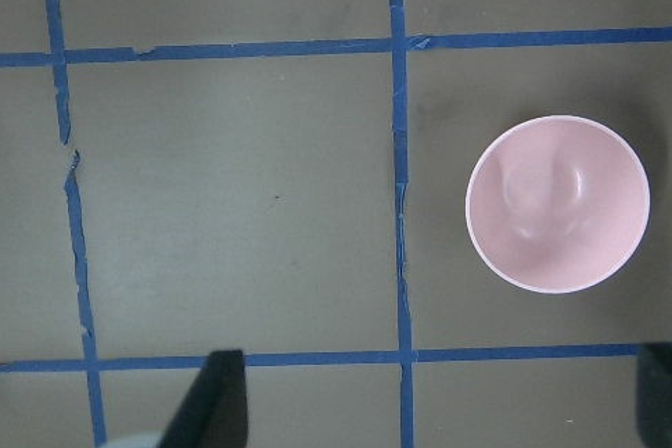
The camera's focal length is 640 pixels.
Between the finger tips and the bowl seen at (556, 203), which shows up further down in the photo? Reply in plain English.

In the photo, the finger tips appear further down.

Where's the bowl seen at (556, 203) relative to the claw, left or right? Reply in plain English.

To reach the bowl, the hand has to go right.

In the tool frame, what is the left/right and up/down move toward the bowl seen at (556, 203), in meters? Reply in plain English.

Aligning the claw with the bowl seen at (556, 203) in the end effector's frame takes 0.107m to the right and 0.028m down.

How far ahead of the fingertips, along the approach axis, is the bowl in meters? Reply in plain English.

For the fingertips to be even with the bowl, the arm must advance 0.309m.

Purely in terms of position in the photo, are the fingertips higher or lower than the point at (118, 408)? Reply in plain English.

In the photo, the fingertips appear higher than the point at (118, 408).

